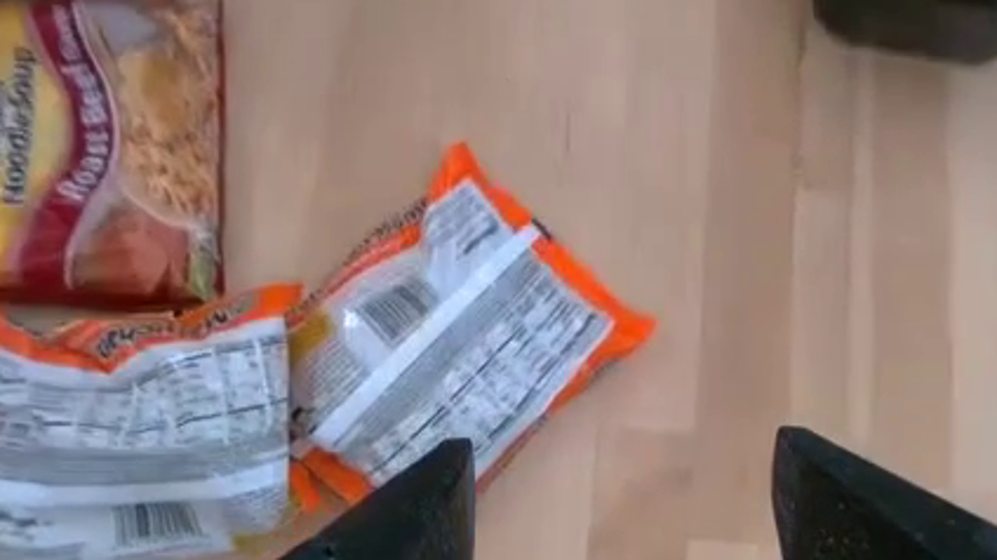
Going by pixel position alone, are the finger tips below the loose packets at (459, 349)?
Yes.
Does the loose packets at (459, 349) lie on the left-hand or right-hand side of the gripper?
Left.
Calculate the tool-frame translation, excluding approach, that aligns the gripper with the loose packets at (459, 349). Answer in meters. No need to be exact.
Left 0.05 meters, then down 0.06 meters.
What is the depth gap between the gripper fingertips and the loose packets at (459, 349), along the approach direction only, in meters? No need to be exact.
Approximately 0.19 meters.
